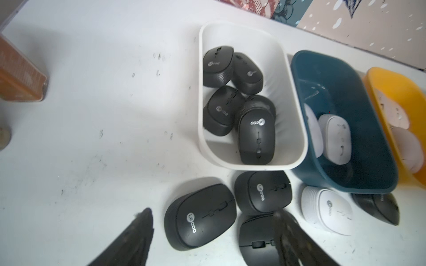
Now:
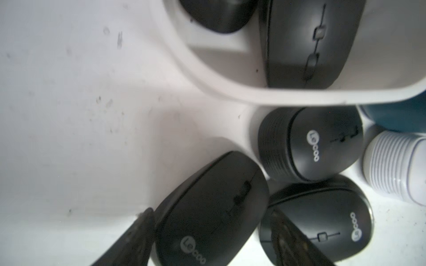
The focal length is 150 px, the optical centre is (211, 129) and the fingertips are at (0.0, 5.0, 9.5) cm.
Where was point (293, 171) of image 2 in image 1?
[252, 206]
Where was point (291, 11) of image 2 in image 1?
[247, 132]
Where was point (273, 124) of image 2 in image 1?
[241, 180]
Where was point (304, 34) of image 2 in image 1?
[253, 140]
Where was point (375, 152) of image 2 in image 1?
[302, 198]
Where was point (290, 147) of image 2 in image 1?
[249, 192]
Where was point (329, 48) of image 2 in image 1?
[264, 146]
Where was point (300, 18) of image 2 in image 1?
[251, 135]
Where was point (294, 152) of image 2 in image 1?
[251, 195]
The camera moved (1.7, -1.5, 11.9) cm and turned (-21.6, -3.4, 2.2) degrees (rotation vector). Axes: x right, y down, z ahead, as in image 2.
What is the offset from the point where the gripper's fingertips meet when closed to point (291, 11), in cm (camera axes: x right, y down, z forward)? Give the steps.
In image 1: (247, 132)
Lens distortion: small, but non-square pixels can throw off triangulation
Depth by eye ≈ 8.5 cm
Right of the camera ≈ 4.6 cm
Down from the camera ≈ -6.3 cm
From the fingertips = (right, down, depth) − fingertips = (4.6, -6.3, 8.5) − (0.0, 5.0, 9.5) = (4.6, -11.3, -1.0) cm
Between the fingers? no
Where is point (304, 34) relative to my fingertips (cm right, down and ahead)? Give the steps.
In image 1: (253, 140)
Lens distortion: small, but non-square pixels can throw off triangulation
Depth by eye ≈ 9.0 cm
Right of the camera ≈ 5.6 cm
Down from the camera ≈ -5.4 cm
From the fingertips = (right, down, depth) − fingertips = (5.6, -5.4, 9.0) − (0.0, 5.0, 9.5) = (5.6, -10.4, -0.5) cm
Between the fingers? no
